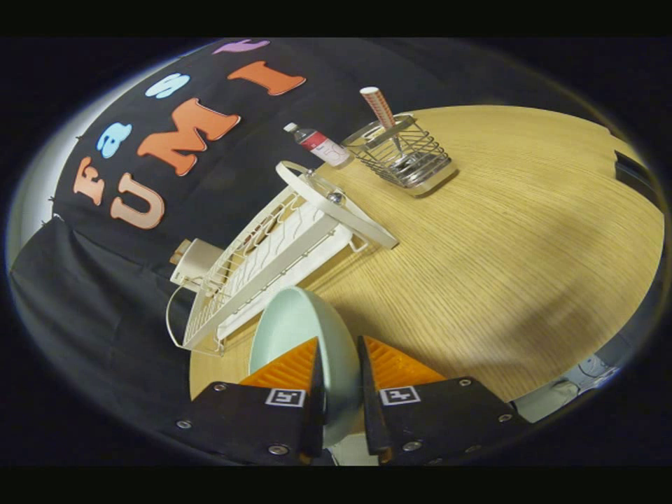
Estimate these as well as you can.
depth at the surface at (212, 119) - 551mm
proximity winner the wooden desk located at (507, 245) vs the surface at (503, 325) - The surface at (503, 325)
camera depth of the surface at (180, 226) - 759mm
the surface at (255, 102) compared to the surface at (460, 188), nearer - The surface at (460, 188)
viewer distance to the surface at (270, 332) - 230mm
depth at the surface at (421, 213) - 205mm
